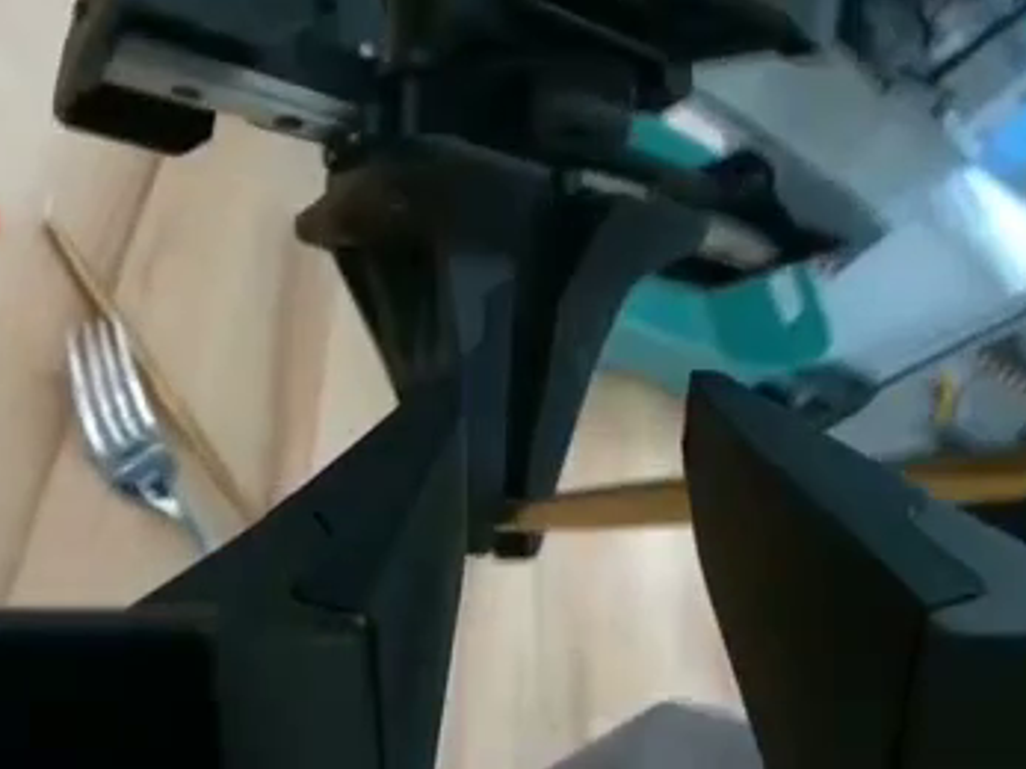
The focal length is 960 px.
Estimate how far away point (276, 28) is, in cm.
16.2
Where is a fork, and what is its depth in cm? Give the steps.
Position in the image: (131, 456)
Endpoints: (92, 458), (158, 432)
Size in pixels = √((158 − 92)² + (458 − 432)²) = 71 px
True size ≈ 2.4 cm
Distance = focal length × true size ÷ size in pixels = 960 × 2.4 ÷ 71 = 32.5 cm
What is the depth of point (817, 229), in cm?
23.2
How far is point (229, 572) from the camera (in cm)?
6.2
